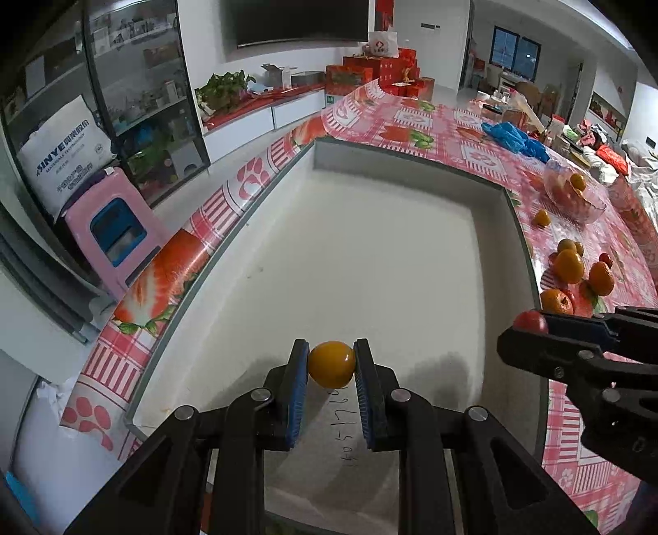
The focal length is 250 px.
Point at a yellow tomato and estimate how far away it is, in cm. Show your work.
Pixel: (331, 364)
Edges: (331, 340), (331, 389)
Size in the image = 389 − 340 = 49 px
True size ≈ 2.3 cm
Distance from the camera = focal length × true size ÷ size in the image = 250 × 2.3 ÷ 49 = 11.7 cm
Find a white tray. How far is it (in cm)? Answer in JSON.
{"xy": [370, 247], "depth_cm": 19.6}
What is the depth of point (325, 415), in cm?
12.3
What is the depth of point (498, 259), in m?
0.19
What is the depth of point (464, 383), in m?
0.13
